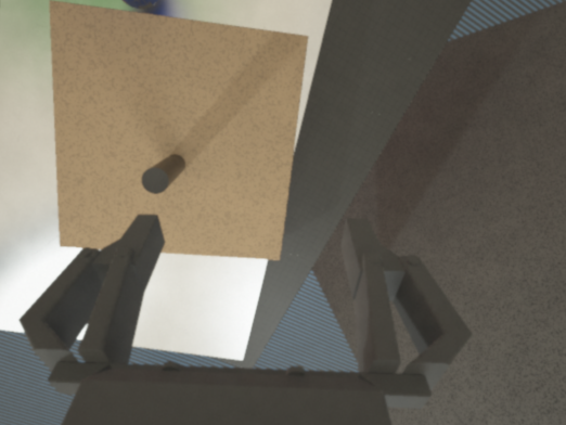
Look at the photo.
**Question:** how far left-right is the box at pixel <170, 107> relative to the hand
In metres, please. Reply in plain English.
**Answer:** Taken left-right from the claw, the box at pixel <170, 107> is located 0.100 m to the left.

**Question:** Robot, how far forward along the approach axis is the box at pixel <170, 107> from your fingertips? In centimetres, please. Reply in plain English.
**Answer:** The approach-axis offset between the TCP and the box at pixel <170, 107> is 20.5 cm.

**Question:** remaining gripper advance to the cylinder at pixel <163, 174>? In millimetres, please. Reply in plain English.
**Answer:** Along where the gripper points, the separation between its tips and the cylinder at pixel <163, 174> is 103 mm.

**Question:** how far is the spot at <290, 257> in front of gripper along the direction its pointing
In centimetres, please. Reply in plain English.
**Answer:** The spot at <290, 257> lies ahead of the gripper tips, along the gripper axis, by 19.2 cm.

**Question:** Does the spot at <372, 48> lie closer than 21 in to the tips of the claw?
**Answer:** Yes.

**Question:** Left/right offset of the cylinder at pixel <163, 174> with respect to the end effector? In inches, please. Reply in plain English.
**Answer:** In the left-right direction, the cylinder at pixel <163, 174> is displaced from the claw by 3.2 in to the left.

